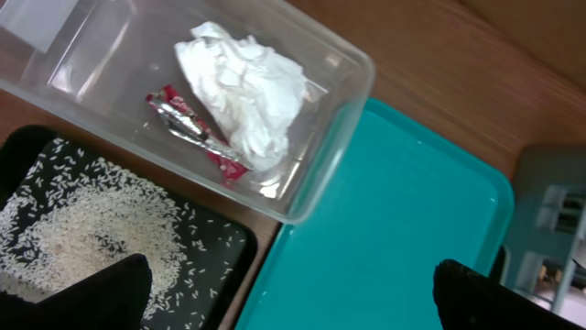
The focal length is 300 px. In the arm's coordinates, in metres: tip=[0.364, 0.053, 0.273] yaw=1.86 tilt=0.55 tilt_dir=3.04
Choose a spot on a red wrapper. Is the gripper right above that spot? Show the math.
Red wrapper: pixel (233, 169)
Where the gripper would land: (241, 202)
Error right in the picture ≈ -0.012 m
Error up in the picture ≈ 0.040 m
Picture right, in the arm's axes = (cos(yaw), sin(yaw)) = (cos(1.86), sin(1.86)) = (-0.285, 0.958)
Picture up, in the arm's axes = (-sin(yaw), cos(yaw)) = (-0.958, -0.285)
Move = error right × picture right + error up × picture up = -0.012 × (-0.285, 0.958) + 0.040 × (-0.958, -0.285) = (-0.035, -0.023) m
Target = tip + move = (0.364, 0.053) + (-0.035, -0.023) = (0.329, 0.030) m
Distance to move = √((-0.035)² + (-0.023)²) = 0.042 m
Lined up (within 0.02 m)? 0.042 ≥ 0.02, so no
